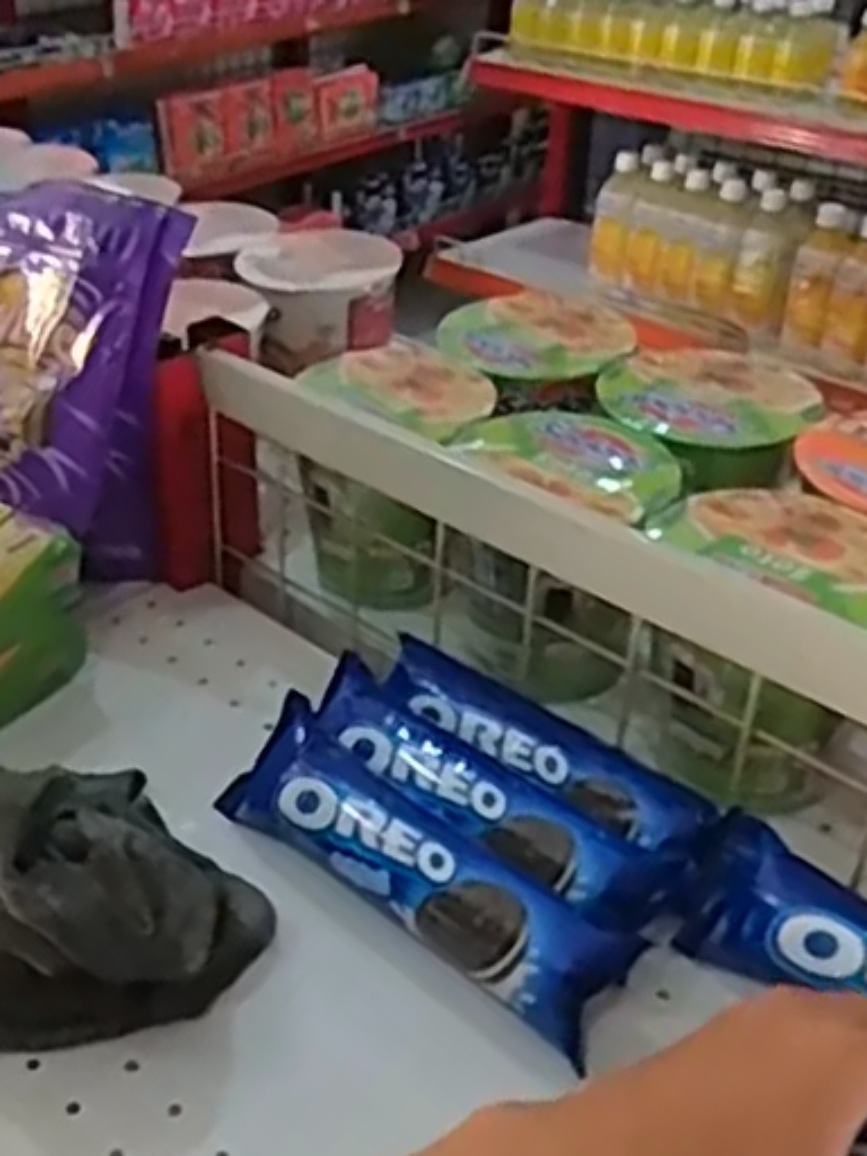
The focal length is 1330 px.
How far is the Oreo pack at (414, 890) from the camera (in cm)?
52.7
